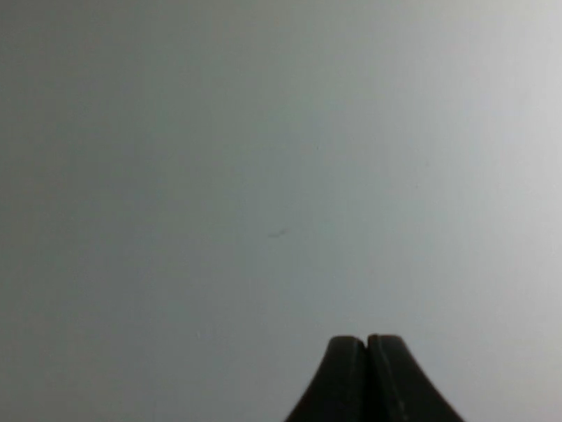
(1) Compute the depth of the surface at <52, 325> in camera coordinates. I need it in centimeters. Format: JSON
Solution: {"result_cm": 36.4}
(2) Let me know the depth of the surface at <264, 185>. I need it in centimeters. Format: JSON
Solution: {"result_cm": 36.0}
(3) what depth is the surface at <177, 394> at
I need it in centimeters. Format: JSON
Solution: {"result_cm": 36.1}
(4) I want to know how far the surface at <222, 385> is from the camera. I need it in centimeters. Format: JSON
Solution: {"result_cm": 36.1}
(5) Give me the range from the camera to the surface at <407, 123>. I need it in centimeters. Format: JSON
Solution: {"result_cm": 35.9}
